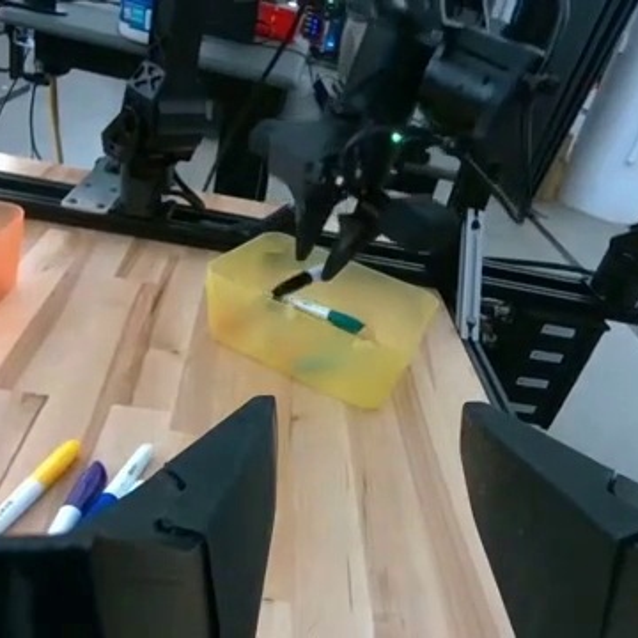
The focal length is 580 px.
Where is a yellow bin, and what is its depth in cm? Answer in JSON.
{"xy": [371, 355], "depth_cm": 45.5}
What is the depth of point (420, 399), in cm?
50.7
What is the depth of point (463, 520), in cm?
39.6
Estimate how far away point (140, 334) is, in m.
0.50
